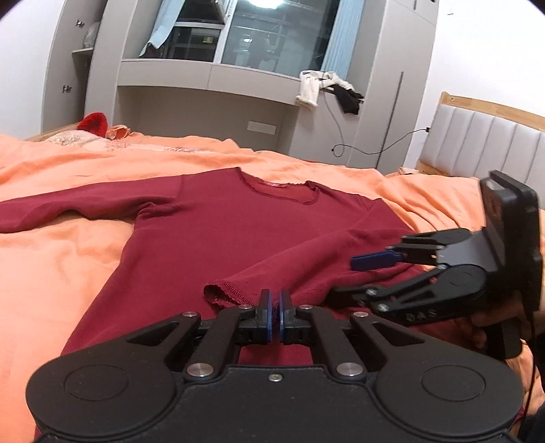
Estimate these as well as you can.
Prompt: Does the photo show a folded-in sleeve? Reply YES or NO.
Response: YES

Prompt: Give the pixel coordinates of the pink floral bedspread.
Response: No pink floral bedspread in view, so I can't say.

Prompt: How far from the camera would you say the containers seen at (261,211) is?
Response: The camera can't see the containers from here.

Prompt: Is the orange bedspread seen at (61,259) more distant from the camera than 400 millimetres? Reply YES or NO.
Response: NO

